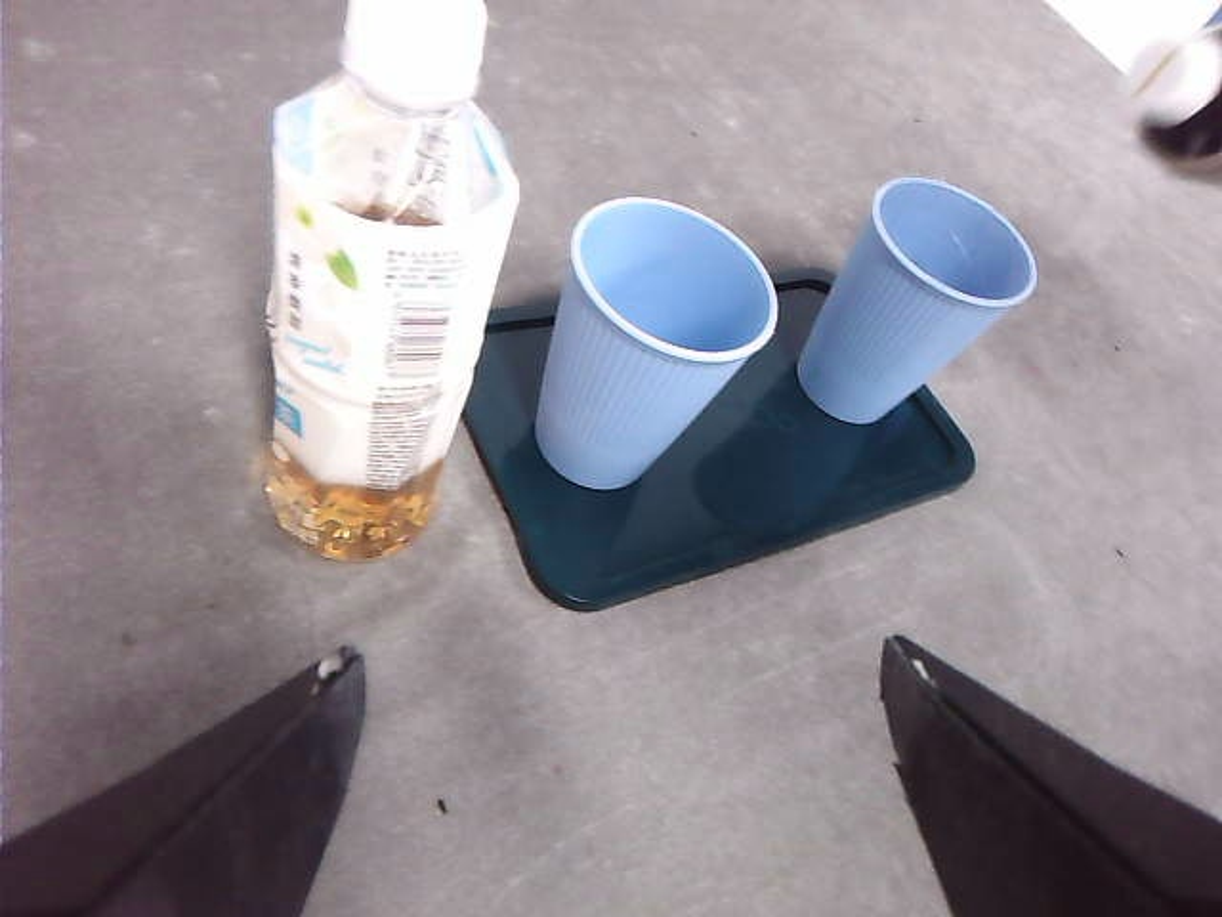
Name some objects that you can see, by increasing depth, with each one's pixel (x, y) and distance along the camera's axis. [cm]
- plastic bottle: [396, 197]; 21.3 cm
- blue cup: [661, 304]; 37.4 cm
- dark blue tray: [762, 470]; 42.5 cm
- blue cup: [934, 264]; 44.4 cm

